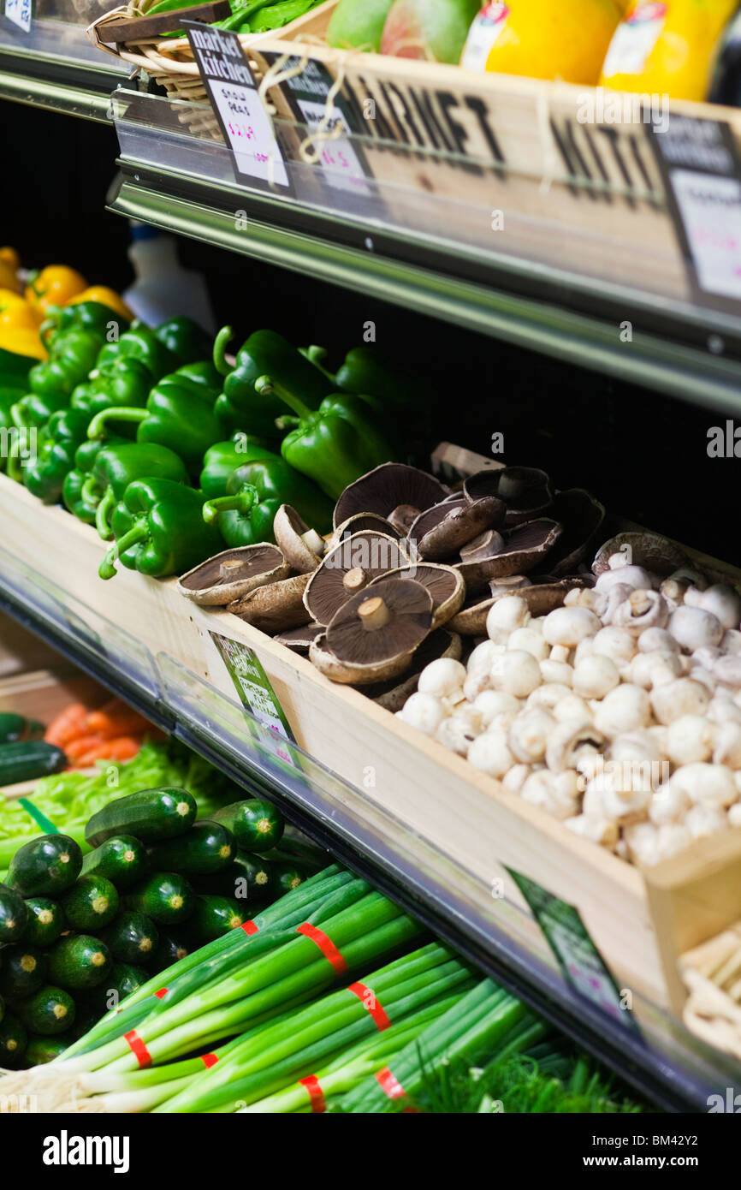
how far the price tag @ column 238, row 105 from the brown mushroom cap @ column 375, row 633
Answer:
36.0 cm
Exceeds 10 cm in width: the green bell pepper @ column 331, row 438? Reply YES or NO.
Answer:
NO
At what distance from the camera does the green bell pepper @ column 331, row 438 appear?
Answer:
141.7 cm
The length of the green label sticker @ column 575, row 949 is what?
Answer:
11.9 cm
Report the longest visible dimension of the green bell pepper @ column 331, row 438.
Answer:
12.0 cm
